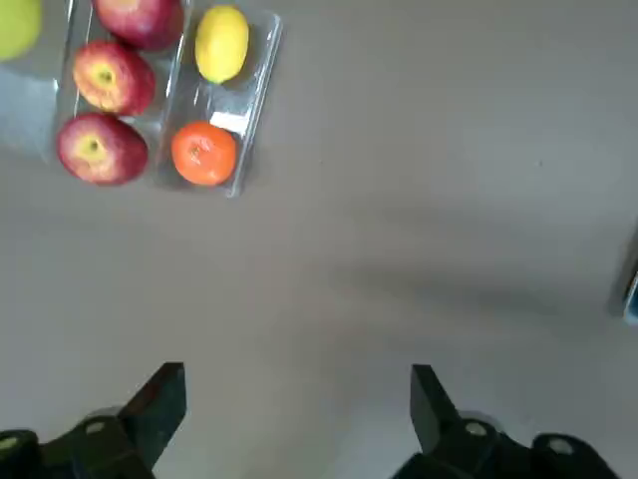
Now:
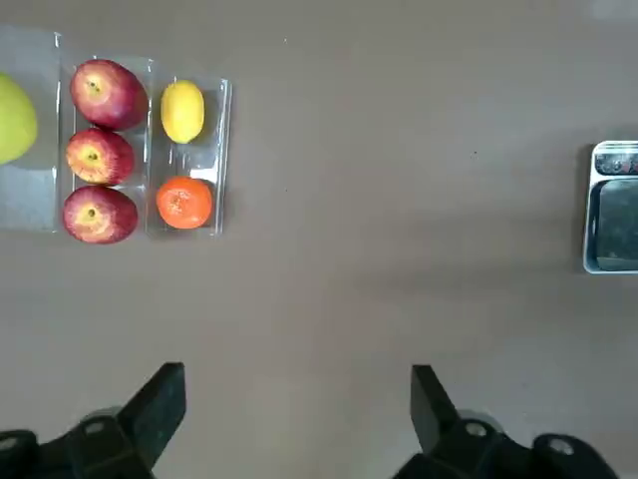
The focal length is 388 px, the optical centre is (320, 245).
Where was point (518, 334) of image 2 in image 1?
[538, 368]
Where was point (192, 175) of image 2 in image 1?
[219, 122]
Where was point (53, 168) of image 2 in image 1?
[55, 79]
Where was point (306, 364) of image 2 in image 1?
[304, 356]
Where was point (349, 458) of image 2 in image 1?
[329, 459]
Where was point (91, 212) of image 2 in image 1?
[93, 144]
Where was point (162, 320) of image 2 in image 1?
[155, 279]
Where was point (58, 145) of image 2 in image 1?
[65, 52]
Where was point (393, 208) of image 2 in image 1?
[437, 206]
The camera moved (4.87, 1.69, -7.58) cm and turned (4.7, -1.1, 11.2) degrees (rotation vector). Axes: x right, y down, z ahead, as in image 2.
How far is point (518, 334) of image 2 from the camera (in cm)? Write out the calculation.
Match in image 1: (538, 368)
Lens distortion: small
With the camera's turn undone = (538, 368) rotated by (-4.7, 1.1, -11.2) degrees = (577, 358)
Shift in x = 577 - 518 = 59 px
Pixels from centre = 577 - 320 = 257 px
Depth = (focal length * move right - pixels from centre * move ahead) / shift = (388 * 4.87 - 257 * (-7.58)) / 59 = (1889.56 - (-1948.06)) / 59 = 3837.62 / 59 = 65.0 cm
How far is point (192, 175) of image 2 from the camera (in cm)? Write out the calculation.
Match in image 1: (219, 122)
Lens distortion: small
With the camera's turn undone = (219, 122) rotated by (-4.7, 1.1, -11.2) degrees = (210, 177)
Shift in x = 210 - 192 = 18 px
Pixels from centre = 210 - 320 = -110 px
Depth = (focal length * move right - pixels from centre * move ahead) / shift = (388 * 4.87 - (-110) * (-7.58)) / 18 = (1889.56 - 833.8) / 18 = 1055.76 / 18 = 58.7 cm
